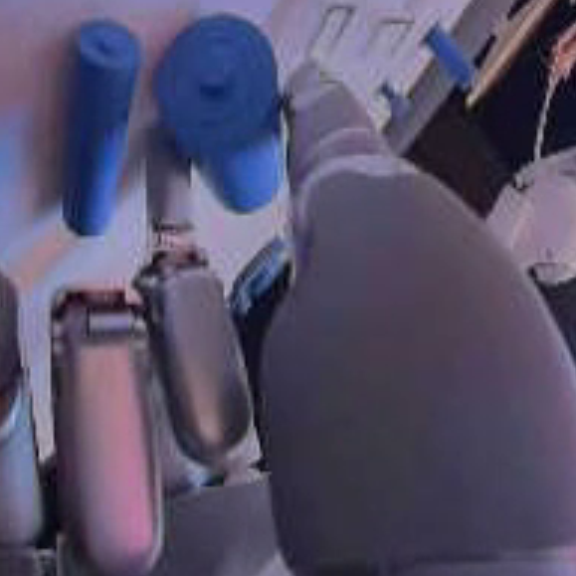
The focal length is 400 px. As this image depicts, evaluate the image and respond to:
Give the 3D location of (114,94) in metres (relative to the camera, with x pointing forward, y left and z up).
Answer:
(0.074, 0.035, 0.032)

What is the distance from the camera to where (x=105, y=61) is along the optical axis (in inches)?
2.72

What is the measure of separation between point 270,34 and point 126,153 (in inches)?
2.37

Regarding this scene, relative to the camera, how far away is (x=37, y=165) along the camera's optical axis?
0.299 feet

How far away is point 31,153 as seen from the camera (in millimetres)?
87

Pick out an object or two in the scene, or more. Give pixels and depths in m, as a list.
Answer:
- blue cylinder (102, 123): 0.078 m

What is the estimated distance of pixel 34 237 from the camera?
109mm

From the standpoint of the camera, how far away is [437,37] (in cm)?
24.7

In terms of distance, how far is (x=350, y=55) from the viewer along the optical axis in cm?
15.3

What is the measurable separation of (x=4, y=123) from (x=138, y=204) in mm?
72

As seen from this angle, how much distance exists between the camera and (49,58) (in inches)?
2.87

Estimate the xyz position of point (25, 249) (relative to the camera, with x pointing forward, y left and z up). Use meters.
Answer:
(0.109, 0.082, 0.009)

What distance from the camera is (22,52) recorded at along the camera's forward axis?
6.6cm
